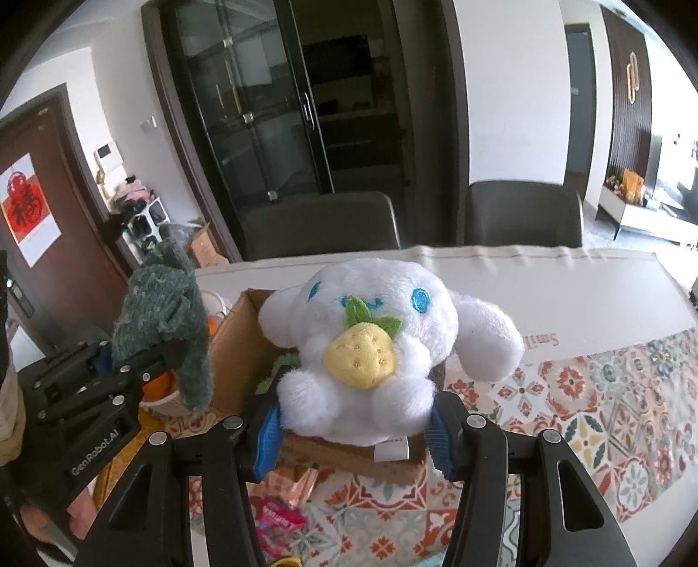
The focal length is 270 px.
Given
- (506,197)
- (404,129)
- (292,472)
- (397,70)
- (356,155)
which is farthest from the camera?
(356,155)

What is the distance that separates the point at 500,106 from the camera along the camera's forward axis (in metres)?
0.854

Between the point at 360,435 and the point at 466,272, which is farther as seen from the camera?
the point at 466,272

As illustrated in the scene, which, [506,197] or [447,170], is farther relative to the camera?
[447,170]

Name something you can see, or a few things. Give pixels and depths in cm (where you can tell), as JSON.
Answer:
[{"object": "white plush dog", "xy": [370, 340], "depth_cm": 9.6}, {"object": "cloth", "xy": [164, 313], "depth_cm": 12.2}, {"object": "patterned tablecloth", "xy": [610, 413]}]

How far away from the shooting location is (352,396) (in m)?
0.092

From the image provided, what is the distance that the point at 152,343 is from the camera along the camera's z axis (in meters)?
0.121

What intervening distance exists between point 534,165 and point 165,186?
2.147 metres

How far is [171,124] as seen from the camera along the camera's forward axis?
101.4cm

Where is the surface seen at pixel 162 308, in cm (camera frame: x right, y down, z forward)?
(-10.5, 0.4, 12.2)

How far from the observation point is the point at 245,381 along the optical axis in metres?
0.313

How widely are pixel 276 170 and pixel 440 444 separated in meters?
1.561

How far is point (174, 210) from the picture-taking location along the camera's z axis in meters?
1.431

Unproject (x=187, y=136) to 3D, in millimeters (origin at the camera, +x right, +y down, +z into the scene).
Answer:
(-956, -946, 1121)

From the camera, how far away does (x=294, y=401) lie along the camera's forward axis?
0.087 m

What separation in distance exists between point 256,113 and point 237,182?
0.461m

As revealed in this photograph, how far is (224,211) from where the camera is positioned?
5.078 ft

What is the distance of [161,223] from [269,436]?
1857 mm
